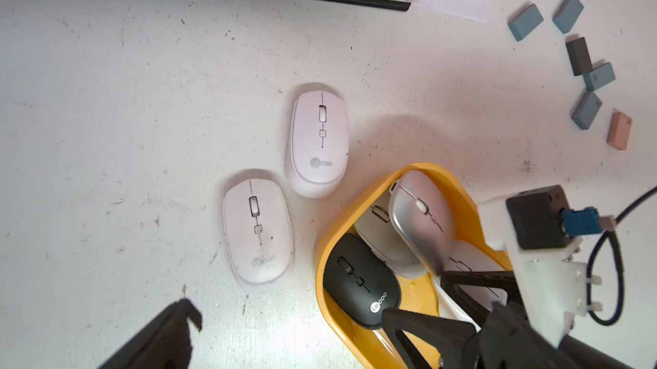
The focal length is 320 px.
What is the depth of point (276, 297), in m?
0.31
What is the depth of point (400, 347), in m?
0.24
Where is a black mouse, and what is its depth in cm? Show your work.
Position in the image: (361, 283)
Edge pixels: (338, 305), (382, 261)
Size in the image = √((382 - 338)² + (305 - 261)²) = 62 px
Physical size ≈ 5.7 cm
Distance from the camera = focal length · physical size / size in the image = 320 · 5.7 / 62 = 29.4 cm
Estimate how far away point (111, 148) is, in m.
0.28
